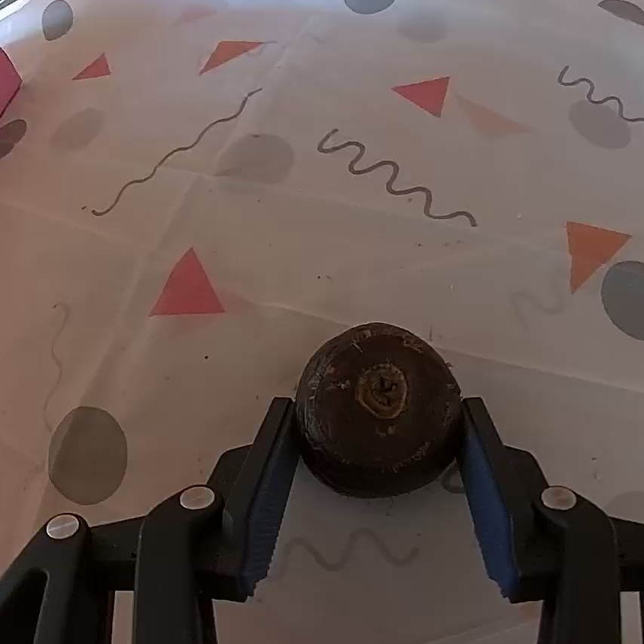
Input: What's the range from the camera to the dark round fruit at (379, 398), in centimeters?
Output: 10.6 centimeters
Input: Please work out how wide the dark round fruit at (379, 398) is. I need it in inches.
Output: 1.5 inches
